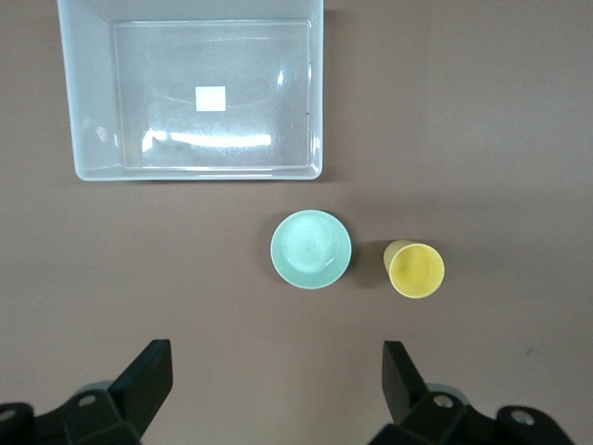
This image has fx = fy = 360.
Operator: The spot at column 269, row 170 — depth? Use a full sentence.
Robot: From the viewpoint of this photo, the spot at column 269, row 170 is 21.9 inches away.
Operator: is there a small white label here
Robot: Yes
